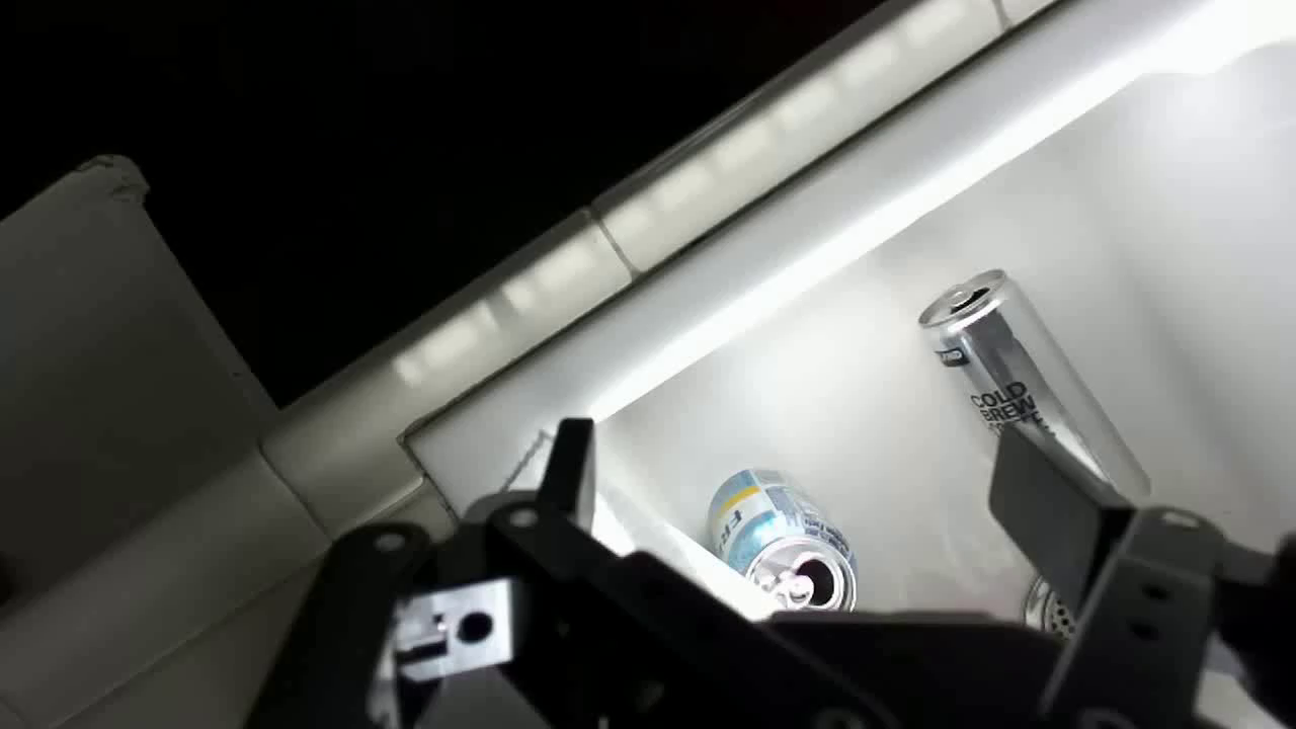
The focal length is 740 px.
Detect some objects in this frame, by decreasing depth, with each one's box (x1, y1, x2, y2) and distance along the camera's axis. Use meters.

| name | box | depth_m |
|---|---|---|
| silver cold brew can | [919, 269, 1149, 498] | 0.410 |
| blue white soda can | [708, 469, 857, 611] | 0.364 |

